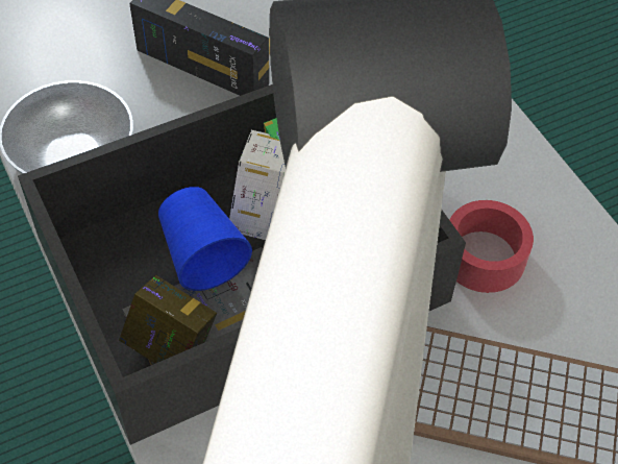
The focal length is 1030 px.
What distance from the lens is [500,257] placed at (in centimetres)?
124.2

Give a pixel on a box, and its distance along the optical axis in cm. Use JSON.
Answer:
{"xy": [200, 43], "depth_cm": 134.4}

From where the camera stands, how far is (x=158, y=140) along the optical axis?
119.3cm

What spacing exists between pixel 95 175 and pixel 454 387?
18.59 inches

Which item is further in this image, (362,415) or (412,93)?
(412,93)

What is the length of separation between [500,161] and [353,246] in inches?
35.88

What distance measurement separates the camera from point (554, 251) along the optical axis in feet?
4.094

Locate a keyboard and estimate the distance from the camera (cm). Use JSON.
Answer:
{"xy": [549, 410], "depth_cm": 110.7}

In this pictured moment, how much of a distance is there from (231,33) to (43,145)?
28.1cm

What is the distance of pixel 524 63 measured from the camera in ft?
7.925

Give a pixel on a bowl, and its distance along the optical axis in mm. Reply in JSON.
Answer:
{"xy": [62, 123], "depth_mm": 1341}

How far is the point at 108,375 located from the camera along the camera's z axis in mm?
1005

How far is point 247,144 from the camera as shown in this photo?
1.143 metres

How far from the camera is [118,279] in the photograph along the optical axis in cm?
120.8

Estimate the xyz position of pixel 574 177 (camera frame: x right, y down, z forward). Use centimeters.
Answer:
(33.9, -6.9, 131.5)

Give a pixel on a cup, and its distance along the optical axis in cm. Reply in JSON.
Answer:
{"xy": [197, 230], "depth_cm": 110.9}

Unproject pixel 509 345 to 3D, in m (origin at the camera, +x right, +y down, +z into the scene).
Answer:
(0.224, 0.127, 1.155)

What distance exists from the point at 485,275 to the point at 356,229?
75.2 centimetres

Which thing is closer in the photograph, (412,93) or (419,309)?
(412,93)

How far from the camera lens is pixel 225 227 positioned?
1.116 metres
